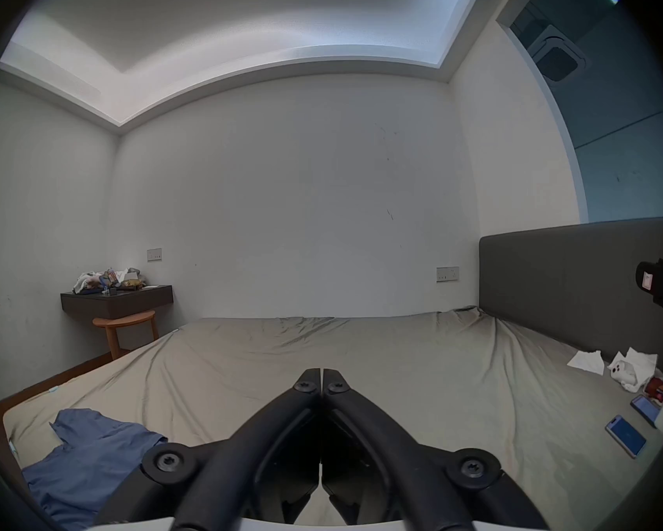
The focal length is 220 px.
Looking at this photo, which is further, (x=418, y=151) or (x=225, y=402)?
(x=418, y=151)

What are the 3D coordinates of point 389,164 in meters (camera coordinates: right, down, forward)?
(0.392, -0.683, 1.378)

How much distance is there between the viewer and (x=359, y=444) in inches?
2.23

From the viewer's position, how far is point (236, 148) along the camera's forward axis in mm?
1399

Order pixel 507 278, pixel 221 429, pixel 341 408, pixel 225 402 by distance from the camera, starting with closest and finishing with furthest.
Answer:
pixel 341 408
pixel 221 429
pixel 225 402
pixel 507 278

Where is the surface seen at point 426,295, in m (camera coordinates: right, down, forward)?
(0.631, 0.198, 1.391)

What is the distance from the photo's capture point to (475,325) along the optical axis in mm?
1028

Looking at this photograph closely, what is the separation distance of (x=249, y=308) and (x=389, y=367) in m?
1.04

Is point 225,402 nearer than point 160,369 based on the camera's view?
Yes

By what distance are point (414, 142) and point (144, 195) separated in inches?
86.82

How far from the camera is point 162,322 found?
4.738ft

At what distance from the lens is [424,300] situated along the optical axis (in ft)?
4.57

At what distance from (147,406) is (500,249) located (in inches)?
69.26

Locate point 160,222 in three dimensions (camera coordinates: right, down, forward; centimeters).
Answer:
(-136.4, -35.9, 142.2)

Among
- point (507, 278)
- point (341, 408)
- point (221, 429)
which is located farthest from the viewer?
point (507, 278)

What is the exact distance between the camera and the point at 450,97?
1.35 meters

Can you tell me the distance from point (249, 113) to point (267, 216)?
34.79 inches

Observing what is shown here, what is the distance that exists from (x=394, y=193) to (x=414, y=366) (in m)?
1.08

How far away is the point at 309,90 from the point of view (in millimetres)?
1381

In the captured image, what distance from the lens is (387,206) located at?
1.39m

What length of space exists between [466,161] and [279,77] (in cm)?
161.0

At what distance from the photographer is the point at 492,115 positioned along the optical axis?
0.98 meters

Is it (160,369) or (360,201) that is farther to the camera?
(360,201)
